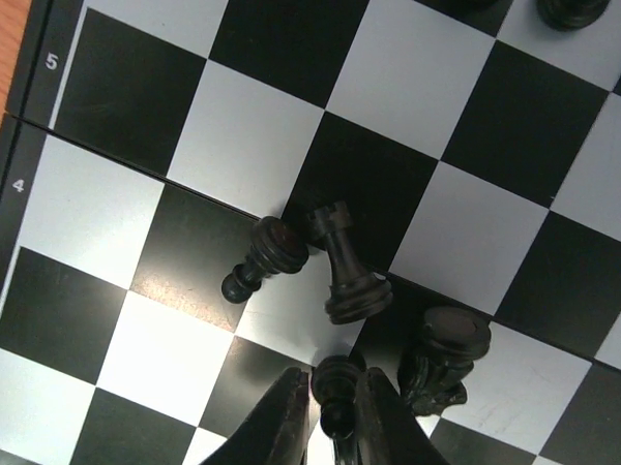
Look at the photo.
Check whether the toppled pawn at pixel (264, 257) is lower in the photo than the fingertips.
No
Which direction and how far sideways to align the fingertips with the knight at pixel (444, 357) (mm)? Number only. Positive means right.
26
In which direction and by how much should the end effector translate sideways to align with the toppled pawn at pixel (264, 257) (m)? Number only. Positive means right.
-0.017
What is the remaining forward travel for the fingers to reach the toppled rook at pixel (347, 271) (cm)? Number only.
1.3
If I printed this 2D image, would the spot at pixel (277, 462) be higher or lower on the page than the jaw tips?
Lower
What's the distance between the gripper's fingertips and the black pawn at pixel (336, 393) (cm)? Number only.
0.4
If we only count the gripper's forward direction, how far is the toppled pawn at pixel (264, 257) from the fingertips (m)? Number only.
0.013
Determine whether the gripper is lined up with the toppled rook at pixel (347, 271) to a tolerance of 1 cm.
No
